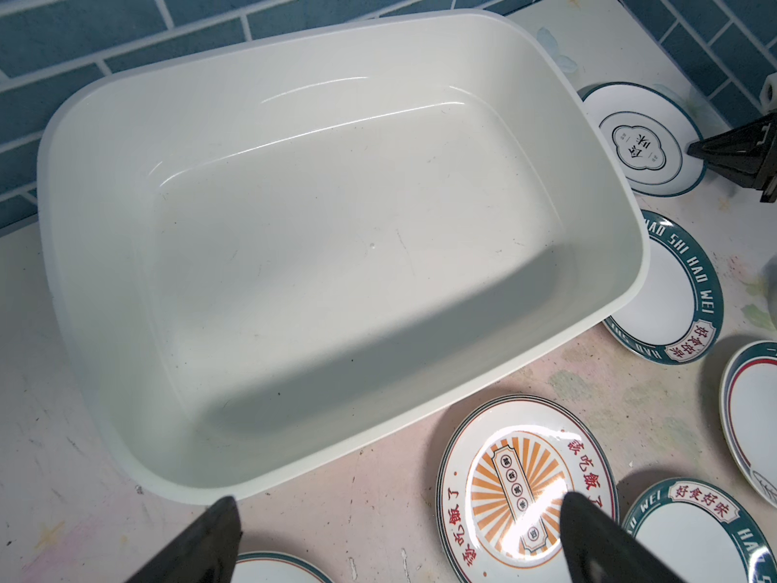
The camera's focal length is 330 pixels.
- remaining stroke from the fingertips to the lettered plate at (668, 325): 28.0 cm
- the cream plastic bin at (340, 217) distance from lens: 35.0 cm
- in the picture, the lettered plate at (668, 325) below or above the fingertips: above
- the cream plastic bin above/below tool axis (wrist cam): up by 2.1 cm
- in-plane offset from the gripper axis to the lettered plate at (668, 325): right by 32.9 cm, down by 9.3 cm
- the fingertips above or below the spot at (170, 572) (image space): above
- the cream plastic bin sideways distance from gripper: left by 5.7 cm
